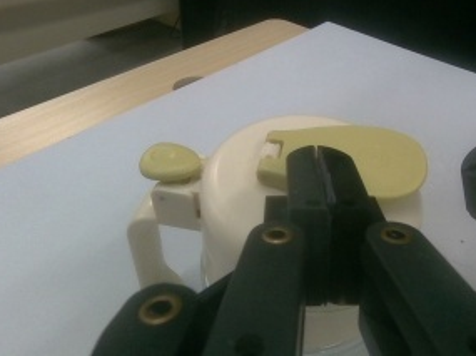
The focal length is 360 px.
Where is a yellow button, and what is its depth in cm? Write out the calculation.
Position in the image: (171, 164)
Endpoints: (164, 183), (177, 145)
Size in the image = √((177 − 164)² + (183 − 145)²) = 40 px
Physical size ≈ 1.5 cm
Distance = focal length × physical size / size in the image = 360 × 1.5 / 40 = 13.5 cm
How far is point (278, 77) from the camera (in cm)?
41.2
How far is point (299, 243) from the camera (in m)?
0.07
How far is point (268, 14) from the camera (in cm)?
122.0
